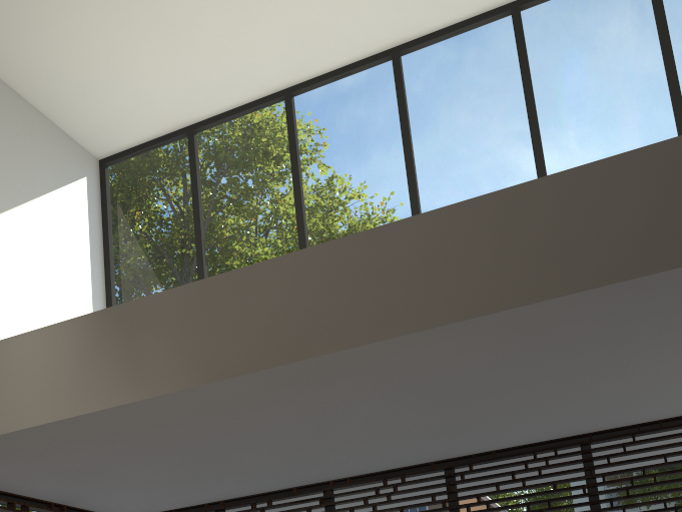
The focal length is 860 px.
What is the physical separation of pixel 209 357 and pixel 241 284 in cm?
35

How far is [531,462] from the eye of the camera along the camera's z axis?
5.39m

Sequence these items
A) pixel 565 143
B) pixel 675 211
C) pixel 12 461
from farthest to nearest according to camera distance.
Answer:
pixel 565 143 → pixel 12 461 → pixel 675 211

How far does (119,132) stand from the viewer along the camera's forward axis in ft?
24.6

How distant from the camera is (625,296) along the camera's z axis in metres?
3.47

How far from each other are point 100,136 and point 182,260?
4.18 feet

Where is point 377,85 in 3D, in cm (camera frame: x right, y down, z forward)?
(25, -120, 701)

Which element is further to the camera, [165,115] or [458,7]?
[165,115]

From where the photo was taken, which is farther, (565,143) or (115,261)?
(115,261)

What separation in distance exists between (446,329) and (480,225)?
42cm

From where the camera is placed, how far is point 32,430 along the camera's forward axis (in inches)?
163

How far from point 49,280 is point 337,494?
2709 millimetres

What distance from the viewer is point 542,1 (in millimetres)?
6757

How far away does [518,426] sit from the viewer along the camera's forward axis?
5023 millimetres

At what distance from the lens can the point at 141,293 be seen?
7116mm

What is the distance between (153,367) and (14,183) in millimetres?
3133

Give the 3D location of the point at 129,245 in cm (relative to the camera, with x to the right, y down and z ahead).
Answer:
(-174, -8, 734)

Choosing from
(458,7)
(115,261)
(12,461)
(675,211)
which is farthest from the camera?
(115,261)

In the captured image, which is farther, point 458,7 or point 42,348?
point 458,7

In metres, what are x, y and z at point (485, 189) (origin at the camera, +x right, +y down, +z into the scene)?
(0.98, -0.42, 6.35)

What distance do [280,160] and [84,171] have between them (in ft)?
5.58

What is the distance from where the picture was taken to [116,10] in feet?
20.9

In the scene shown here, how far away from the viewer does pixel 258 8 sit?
21.5 feet
